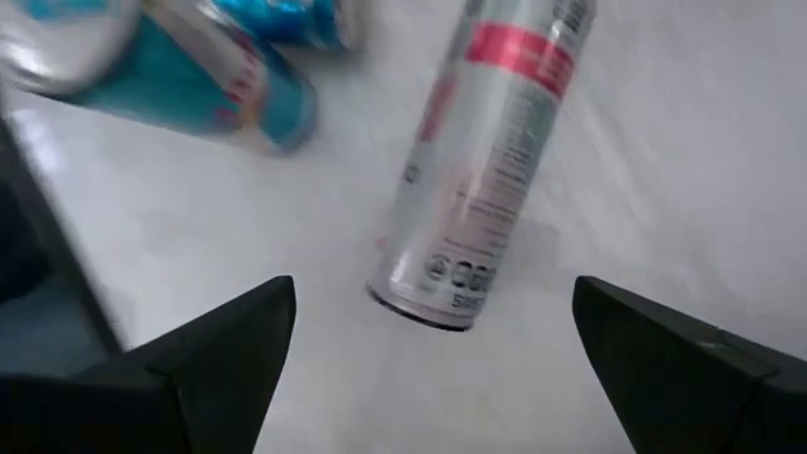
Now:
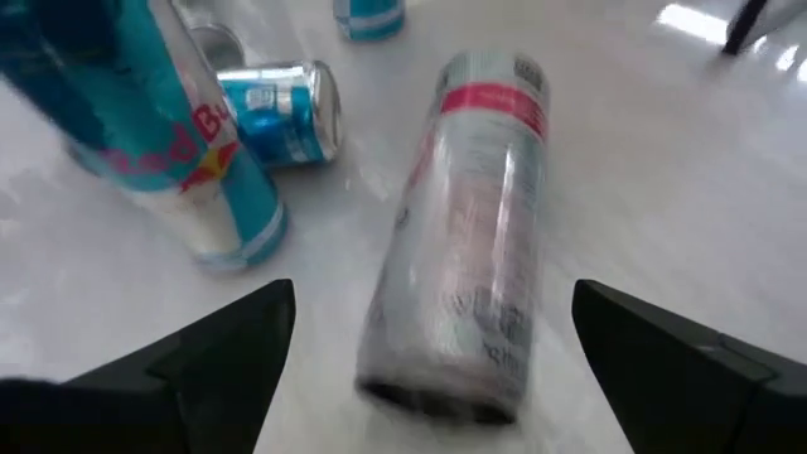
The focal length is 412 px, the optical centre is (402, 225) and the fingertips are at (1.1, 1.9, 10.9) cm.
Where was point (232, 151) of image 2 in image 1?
[263, 98]
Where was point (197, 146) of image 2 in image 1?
[234, 111]
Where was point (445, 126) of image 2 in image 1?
[464, 80]
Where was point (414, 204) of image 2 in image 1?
[424, 161]
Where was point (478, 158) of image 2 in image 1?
[486, 132]
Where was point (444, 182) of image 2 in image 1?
[451, 153]
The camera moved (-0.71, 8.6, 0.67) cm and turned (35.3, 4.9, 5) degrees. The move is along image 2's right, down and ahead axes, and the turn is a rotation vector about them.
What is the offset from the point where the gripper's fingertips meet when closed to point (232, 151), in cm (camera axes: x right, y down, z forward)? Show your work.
Same point in image 1: (263, 98)
Lens distortion: small
Corrected for the turn = (263, 98) rotated by (-35.3, -4.9, -5) degrees = (220, 376)
Disparity in y = 376 - 151 = 225 px
Pixels from centre = 376 - 225 = 151 px
Depth = (focal length × move down - pixels from centre × move ahead) / disparity = (412 × 8.6 - 151 × 0.67) / 225 = (3543.2 - 101.17) / 225 = 3442.03 / 225 = 15.3 cm
Right of the camera = (x - centre x) × depth / focal length = (232 - 402) × 15.3 / 412 = -6.3 cm
Down from the camera = (y - centre y) × depth / focal length = (151 - 225) × 15.3 / 412 = -2.7 cm
Offset = (right, down, depth) - fingertips = (-6.3, -2.7, 15.3) - (1.1, 1.9, 10.9) = (-7.4, -4.6, 4.4) cm
Between the fingers? no
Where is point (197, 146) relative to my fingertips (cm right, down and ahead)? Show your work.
Same point in image 1: (234, 111)
Lens distortion: small
Corrected for the turn = (234, 111) rotated by (-35.3, -4.9, -5) degrees = (185, 393)
Disparity in y = 393 - 146 = 247 px
Pixels from centre = 393 - 225 = 168 px
Depth = (focal length × move down - pixels from centre × move ahead) / disparity = (412 × 8.6 - 168 × 0.67) / 247 = (3543.2 - 112.56) / 247 = 3430.64 / 247 = 13.9 cm
Right of the camera = (x - centre x) × depth / focal length = (197 - 402) × 13.9 / 412 = -6.9 cm
Down from the camera = (y - centre y) × depth / focal length = (146 - 225) × 13.9 / 412 = -2.7 cm
Offset = (right, down, depth) - fingertips = (-6.9, -2.7, 13.9) - (1.1, 1.9, 10.9) = (-8.0, -4.6, 3.0) cm
Between the fingers? no
